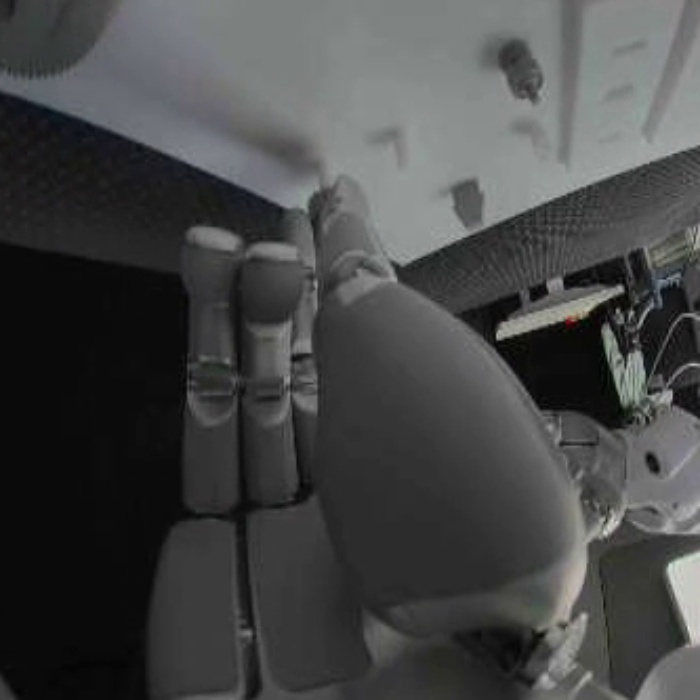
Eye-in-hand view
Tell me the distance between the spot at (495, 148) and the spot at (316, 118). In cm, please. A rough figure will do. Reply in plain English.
A straight line from the spot at (495, 148) to the spot at (316, 118) would be 10 centimetres long.
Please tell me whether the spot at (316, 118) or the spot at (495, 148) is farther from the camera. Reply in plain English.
Of the two, the spot at (316, 118) and the spot at (495, 148), the farther is the spot at (495, 148).
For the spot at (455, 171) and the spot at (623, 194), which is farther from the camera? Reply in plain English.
Given the spot at (455, 171) and the spot at (623, 194), the farther one from the lens is the spot at (623, 194).
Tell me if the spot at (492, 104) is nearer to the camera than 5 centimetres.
Nope.
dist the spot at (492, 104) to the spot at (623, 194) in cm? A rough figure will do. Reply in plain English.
The actual distance between the spot at (492, 104) and the spot at (623, 194) is close to 23 centimetres.
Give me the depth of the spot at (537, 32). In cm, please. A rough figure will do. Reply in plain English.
The distance from the camera to the spot at (537, 32) is 6 centimetres.
